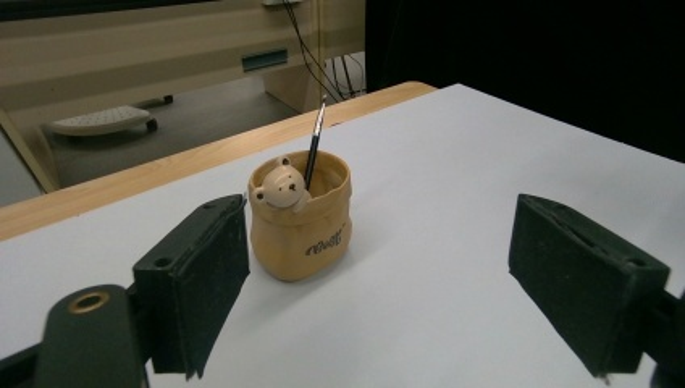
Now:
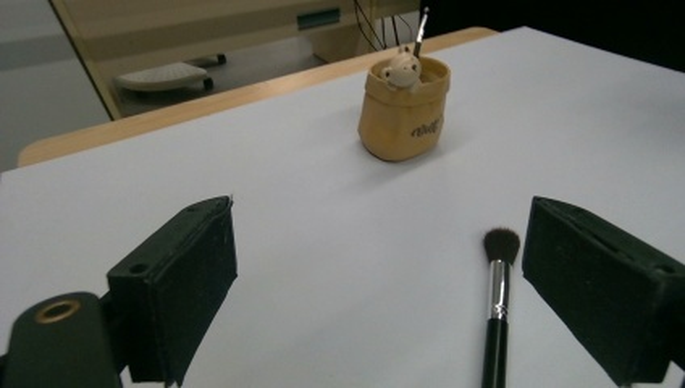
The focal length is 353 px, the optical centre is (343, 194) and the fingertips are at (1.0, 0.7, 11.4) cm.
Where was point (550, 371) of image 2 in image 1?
out of view
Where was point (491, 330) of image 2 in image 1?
out of view
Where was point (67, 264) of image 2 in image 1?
out of view
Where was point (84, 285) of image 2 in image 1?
out of view
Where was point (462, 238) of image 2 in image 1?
out of view
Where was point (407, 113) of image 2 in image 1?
[297, 233]
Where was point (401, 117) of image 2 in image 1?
[290, 237]
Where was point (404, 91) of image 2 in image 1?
[287, 211]
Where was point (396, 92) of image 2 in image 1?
[279, 213]
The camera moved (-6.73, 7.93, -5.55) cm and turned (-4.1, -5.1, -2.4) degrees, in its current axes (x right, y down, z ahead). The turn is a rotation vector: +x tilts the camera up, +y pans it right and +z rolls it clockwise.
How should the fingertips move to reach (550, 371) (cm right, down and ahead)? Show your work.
Match in image 1: out of view, so can't triangulate
Estimated depth ≈ 19.5 cm
Right of the camera ≈ 11.6 cm
Down from the camera ≈ 9.9 cm
From the fingertips = (right, down, depth) − fingertips = (11.6, 9.9, 19.5) − (1.0, 0.7, 11.4) = (10.6, 9.2, 8.1) cm
If I closed now, would that point be between the fingertips? no
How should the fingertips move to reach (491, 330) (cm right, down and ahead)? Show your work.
Match in image 1: out of view, so can't triangulate
Estimated depth ≈ 20.6 cm
Right of the camera ≈ 8.8 cm
Down from the camera ≈ 8.1 cm
From the fingertips = (right, down, depth) − fingertips = (8.8, 8.1, 20.6) − (1.0, 0.7, 11.4) = (7.8, 7.4, 9.2) cm
If I closed now, would that point be between the fingertips? no
